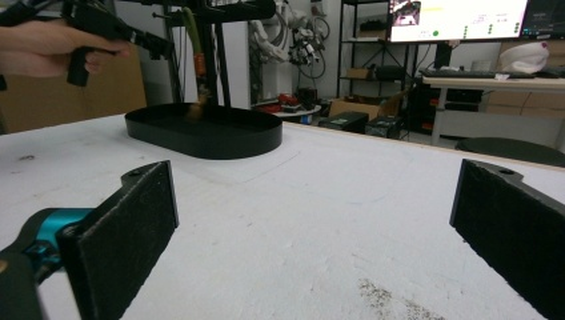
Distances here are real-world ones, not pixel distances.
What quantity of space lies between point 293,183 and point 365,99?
2693mm

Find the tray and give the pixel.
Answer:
(205, 136)

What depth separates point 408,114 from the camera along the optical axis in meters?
2.735

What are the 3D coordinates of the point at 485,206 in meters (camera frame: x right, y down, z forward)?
(0.059, 0.013, 0.083)

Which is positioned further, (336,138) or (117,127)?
(117,127)

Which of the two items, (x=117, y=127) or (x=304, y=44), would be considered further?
(x=304, y=44)

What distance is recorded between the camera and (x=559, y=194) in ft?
0.900

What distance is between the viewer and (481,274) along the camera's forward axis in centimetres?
18.1

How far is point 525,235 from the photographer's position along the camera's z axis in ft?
0.231

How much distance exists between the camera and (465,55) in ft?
8.468

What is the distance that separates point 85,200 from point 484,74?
5.084ft

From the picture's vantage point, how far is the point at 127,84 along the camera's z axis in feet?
6.381

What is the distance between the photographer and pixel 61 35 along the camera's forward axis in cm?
34.7

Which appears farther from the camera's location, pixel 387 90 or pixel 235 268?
pixel 387 90

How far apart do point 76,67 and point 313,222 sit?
14.62 inches

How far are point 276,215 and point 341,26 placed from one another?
303.4 centimetres

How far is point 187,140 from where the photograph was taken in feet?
1.239

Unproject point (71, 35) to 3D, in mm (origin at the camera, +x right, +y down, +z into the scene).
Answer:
(-260, -153, 354)
